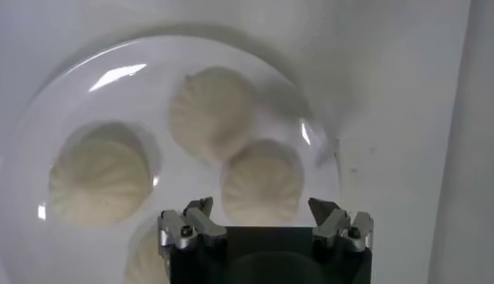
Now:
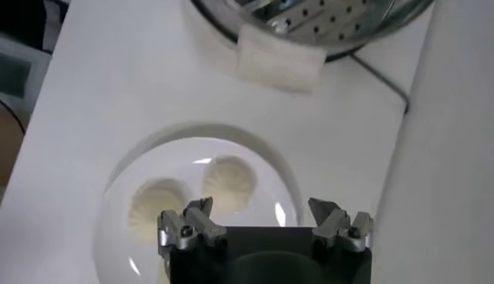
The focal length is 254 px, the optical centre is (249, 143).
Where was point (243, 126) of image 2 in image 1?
[221, 21]
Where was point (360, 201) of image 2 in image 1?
[425, 117]
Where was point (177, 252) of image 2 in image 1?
on the gripper
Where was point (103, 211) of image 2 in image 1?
[8, 191]
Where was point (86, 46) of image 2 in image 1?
out of view
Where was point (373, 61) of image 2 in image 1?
out of view
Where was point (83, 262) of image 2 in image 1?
[2, 278]
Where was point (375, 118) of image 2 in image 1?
out of view
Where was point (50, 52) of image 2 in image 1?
out of view
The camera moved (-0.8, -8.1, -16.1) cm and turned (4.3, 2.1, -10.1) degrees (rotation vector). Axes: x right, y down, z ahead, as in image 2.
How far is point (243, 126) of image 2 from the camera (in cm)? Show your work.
Same point in image 1: (221, 21)
Lens distortion: small
With the camera's turn undone = (221, 21) rotated by (-4.3, -2.1, 10.1) degrees = (232, 40)
Disparity in y = 40 − 126 = -86 px
Pixels from centre = 40 − 143 = -103 px
Depth = (focal length × move down − pixels from centre × move ahead) ÷ disparity = (254 × (-8.1) − (-103) × (-16.1)) ÷ (-86) = (-2057.4 − 1658.3) ÷ (-86) = -3715.7 ÷ (-86) = 43.2 cm
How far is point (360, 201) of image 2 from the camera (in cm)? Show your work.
Same point in image 1: (425, 117)
Lens distortion: small
With the camera's turn undone = (425, 117) rotated by (-4.3, -2.1, 10.1) degrees = (412, 166)
Disparity in x = 412 − 360 = 52 px
Pixels from centre = 412 − 249 = 163 px
Depth = (focal length × move right − pixels from centre × move ahead) ÷ disparity = (254 × (-0.8) − 163 × (-16.1)) ÷ 52 = (-203.2 − (-2624.3)) ÷ 52 = 2421.1 ÷ 52 = 46.6 cm
